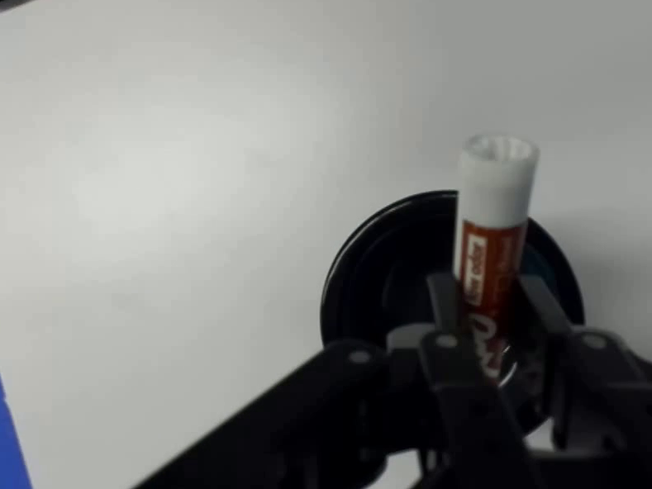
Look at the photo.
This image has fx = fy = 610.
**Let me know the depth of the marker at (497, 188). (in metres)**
0.144 metres

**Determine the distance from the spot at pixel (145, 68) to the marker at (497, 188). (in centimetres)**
26.8 centimetres

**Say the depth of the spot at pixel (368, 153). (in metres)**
0.331 metres

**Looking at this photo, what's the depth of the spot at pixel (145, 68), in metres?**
0.354 metres

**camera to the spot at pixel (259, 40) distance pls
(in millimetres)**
342 millimetres

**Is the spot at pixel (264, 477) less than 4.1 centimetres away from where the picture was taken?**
No

